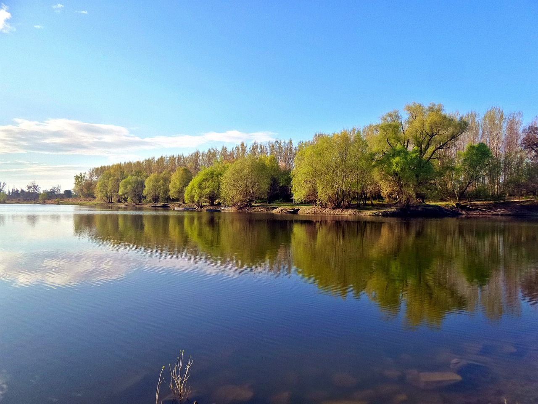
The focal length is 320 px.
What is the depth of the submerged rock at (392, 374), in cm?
586.7
